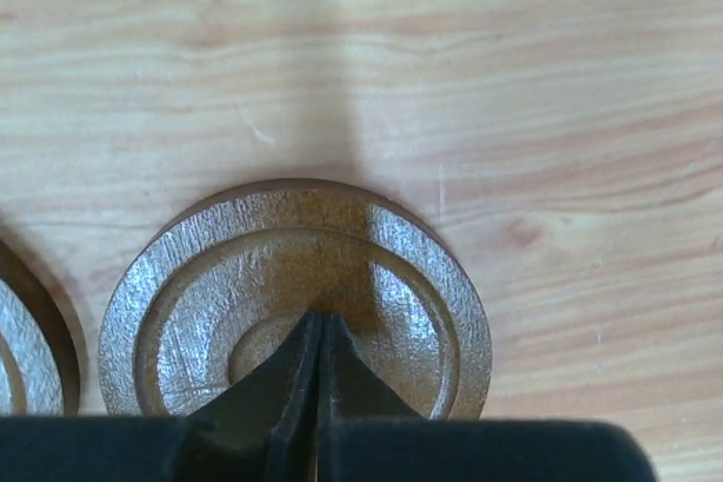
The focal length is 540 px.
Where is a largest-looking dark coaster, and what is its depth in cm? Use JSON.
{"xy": [206, 303], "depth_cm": 14.6}
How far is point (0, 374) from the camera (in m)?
0.147
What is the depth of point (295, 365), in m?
0.104
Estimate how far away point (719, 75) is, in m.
0.139
